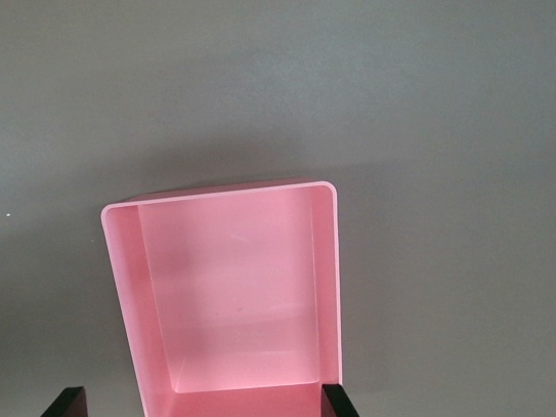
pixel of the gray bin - Not visible
